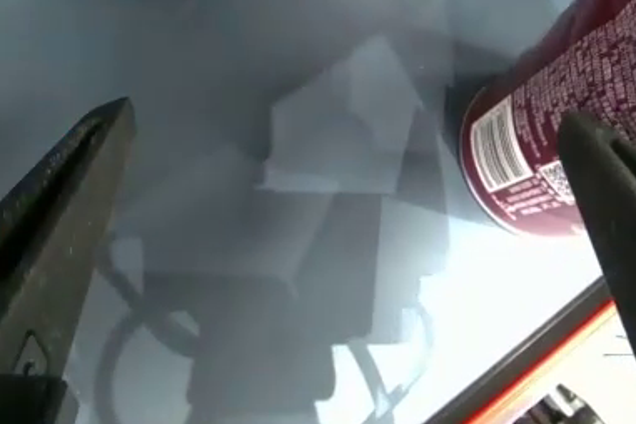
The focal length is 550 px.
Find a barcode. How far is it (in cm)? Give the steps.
Pixel: (499, 157)
Opposite edges: (489, 112), (508, 183)
Size in the image = sqrt((508 - 489)^2 + (183 - 112)^2) = 73 px
Physical size ≈ 2.3 cm
Depth = focal length * physical size / size in the image = 550 * 2.3 / 73 = 17.3 cm
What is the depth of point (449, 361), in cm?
19.0
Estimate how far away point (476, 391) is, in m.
0.188
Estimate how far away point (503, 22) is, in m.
0.217
